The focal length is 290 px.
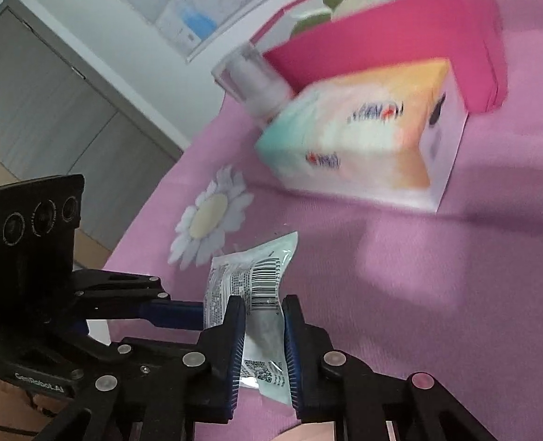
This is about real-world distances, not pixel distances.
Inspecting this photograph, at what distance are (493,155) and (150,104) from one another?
1.53 meters

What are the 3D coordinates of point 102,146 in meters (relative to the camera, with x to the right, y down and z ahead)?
(-0.860, -0.385, 1.255)

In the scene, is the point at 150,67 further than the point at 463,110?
Yes

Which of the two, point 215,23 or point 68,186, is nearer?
point 68,186

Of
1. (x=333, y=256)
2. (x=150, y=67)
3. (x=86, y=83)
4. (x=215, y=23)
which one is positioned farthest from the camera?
(x=86, y=83)

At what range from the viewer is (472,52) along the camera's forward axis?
0.381 feet

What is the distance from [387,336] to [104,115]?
1.55m

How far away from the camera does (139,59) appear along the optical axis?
90.9cm

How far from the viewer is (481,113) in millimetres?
150

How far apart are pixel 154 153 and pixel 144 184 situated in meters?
0.17

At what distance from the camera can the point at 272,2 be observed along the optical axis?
0.40 metres

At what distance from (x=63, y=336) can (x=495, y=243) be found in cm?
21.3

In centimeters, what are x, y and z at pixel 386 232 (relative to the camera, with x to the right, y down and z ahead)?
(6.6, 0.6, 15.6)

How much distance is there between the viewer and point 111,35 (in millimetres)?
833

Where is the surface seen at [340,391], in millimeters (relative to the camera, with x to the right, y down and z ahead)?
(19, 45, 65)

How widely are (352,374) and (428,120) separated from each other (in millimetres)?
114

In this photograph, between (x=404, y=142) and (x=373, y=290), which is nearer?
(x=404, y=142)

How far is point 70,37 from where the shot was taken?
99.1 cm

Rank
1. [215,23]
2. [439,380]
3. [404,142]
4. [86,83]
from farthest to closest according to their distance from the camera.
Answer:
1. [86,83]
2. [215,23]
3. [404,142]
4. [439,380]

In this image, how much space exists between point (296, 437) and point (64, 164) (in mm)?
1545

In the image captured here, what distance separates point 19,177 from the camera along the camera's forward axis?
1.03m

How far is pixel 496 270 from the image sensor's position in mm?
100

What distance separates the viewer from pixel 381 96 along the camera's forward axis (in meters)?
0.14
